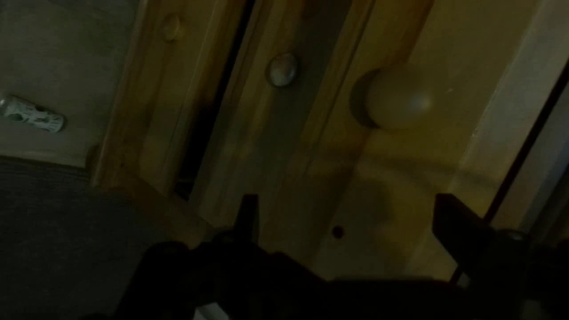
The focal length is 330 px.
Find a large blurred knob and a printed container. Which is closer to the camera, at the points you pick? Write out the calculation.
Large blurred knob: pixel (400, 100), depth ≈ 21.1 cm
Printed container: pixel (33, 114), depth ≈ 63.2 cm
Depths: 21.1 < 63.2
Answer: large blurred knob
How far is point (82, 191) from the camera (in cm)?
76.5
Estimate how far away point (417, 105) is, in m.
0.21
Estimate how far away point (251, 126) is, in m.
0.48
